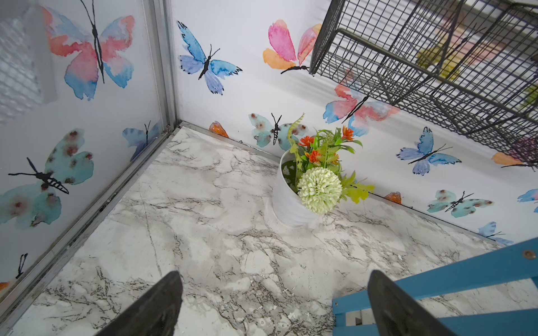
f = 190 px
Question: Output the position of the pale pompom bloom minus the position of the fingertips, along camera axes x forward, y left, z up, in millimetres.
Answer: (174, -70, 30)

